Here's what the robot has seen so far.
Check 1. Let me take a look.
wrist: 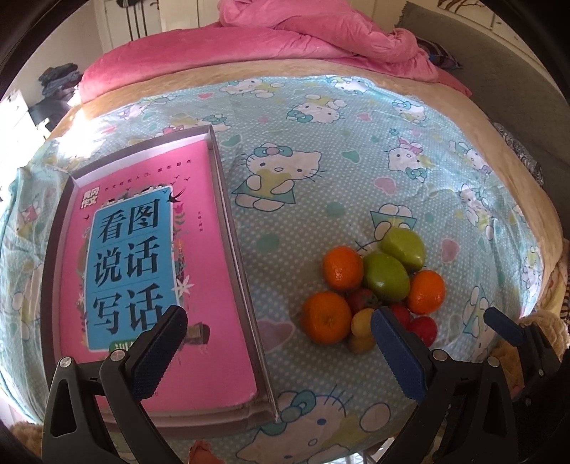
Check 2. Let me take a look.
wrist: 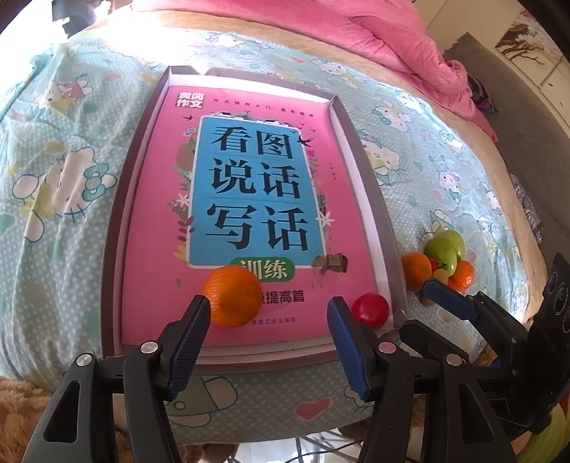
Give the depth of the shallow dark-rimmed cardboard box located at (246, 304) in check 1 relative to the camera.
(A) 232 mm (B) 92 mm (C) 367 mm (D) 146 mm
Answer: (D) 146 mm
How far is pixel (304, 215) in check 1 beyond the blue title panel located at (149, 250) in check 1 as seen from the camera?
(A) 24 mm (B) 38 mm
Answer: (B) 38 mm
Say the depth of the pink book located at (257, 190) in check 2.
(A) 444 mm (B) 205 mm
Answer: (B) 205 mm
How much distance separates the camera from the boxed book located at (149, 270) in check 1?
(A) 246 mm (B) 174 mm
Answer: (B) 174 mm
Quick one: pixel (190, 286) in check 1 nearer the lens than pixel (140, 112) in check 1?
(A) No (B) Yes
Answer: (B) Yes
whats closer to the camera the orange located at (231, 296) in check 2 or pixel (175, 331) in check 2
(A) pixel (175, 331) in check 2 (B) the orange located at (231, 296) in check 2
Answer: (A) pixel (175, 331) in check 2
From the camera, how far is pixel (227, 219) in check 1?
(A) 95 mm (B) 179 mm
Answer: (B) 179 mm
